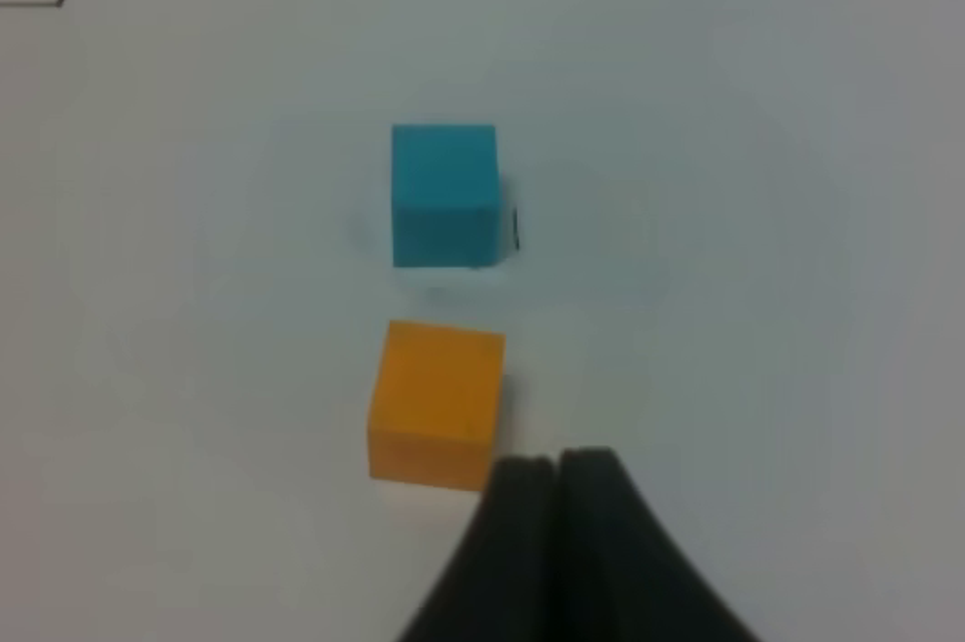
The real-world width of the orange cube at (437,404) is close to 41 millimeters.
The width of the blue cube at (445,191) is 40 millimeters.
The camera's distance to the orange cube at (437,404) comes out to 355 millimeters.
